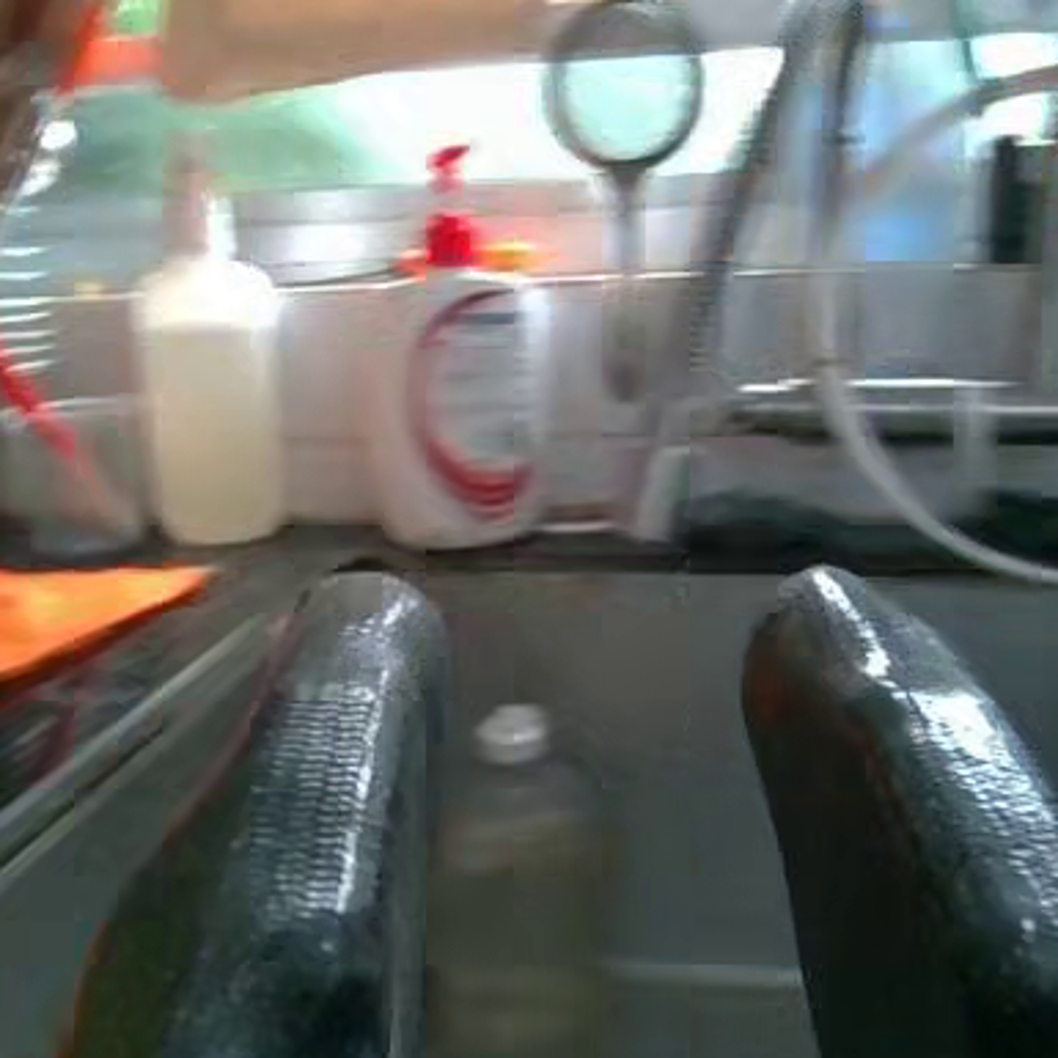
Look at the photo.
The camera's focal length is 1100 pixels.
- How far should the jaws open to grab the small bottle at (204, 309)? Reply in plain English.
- Side to side, the width of the small bottle at (204, 309) is about 6.7 cm.
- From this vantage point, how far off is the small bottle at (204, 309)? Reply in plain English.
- From where the picture was taken, the small bottle at (204, 309) is about 54.6 cm away.
